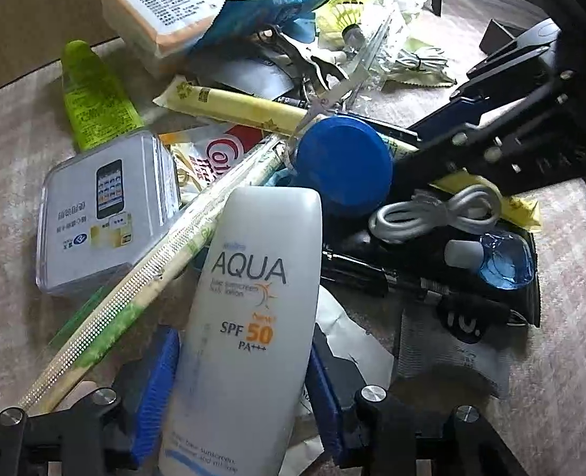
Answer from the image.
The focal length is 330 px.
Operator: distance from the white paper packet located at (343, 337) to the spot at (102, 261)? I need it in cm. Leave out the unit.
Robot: 10.3
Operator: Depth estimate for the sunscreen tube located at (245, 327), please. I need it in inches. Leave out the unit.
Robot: 3.8
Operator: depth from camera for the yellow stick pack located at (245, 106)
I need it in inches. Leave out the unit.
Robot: 6.3
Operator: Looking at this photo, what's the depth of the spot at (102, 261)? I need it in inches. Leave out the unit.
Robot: 4.4
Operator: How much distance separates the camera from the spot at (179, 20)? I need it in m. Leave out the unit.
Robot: 0.165
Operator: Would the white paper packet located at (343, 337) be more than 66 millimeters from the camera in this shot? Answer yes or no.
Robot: yes
